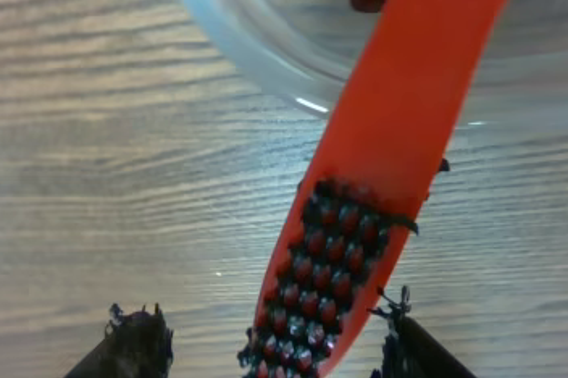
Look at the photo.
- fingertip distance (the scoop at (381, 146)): 1.6 in
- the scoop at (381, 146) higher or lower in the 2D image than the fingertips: higher
